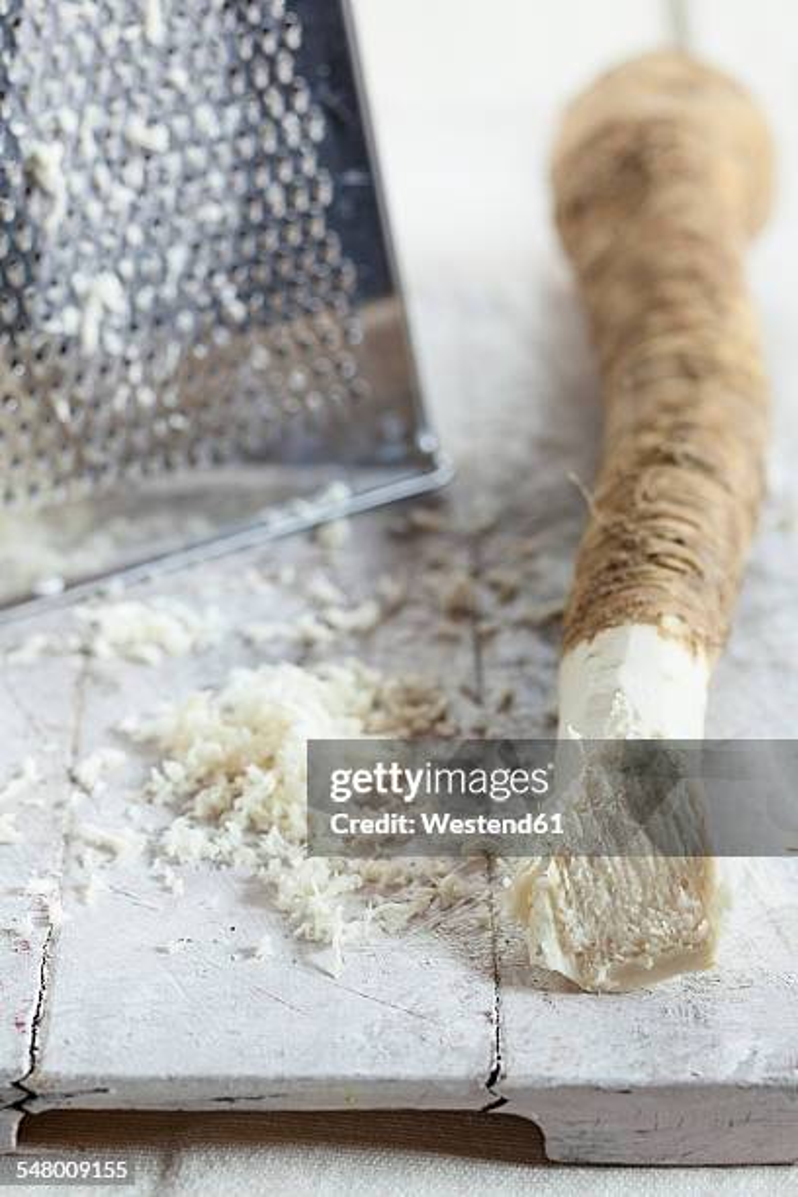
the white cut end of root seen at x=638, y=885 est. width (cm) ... 3.1
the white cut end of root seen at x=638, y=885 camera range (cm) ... 46.1
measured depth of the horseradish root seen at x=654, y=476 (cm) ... 53.9
